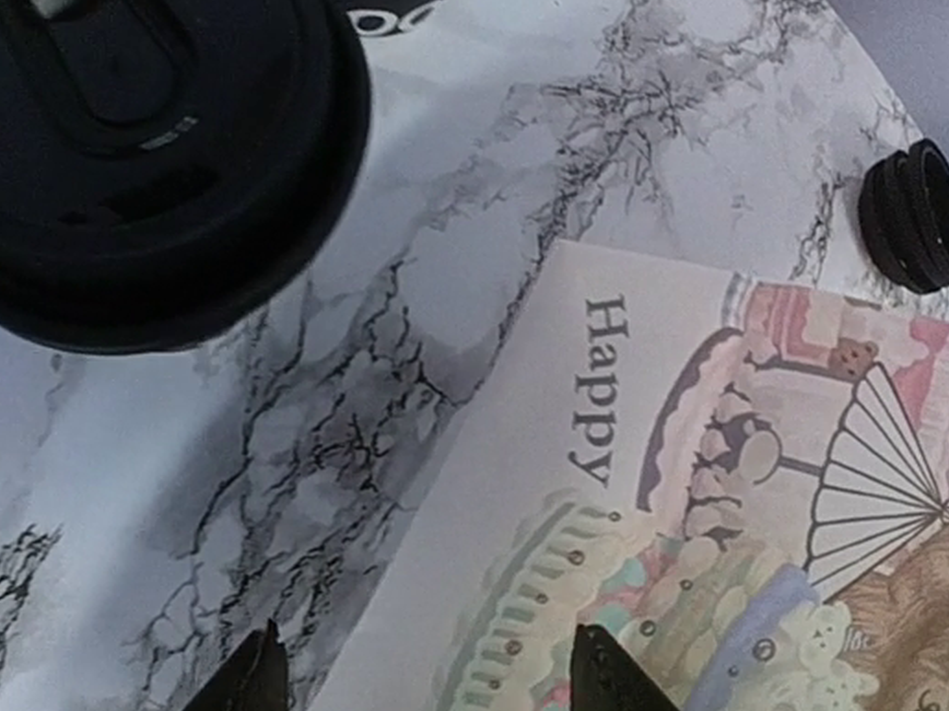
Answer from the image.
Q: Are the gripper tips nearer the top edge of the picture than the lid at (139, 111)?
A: no
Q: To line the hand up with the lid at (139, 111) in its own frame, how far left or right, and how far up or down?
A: 4.5 cm to the left and 8.3 cm up
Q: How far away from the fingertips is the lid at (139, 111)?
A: ~9.9 cm
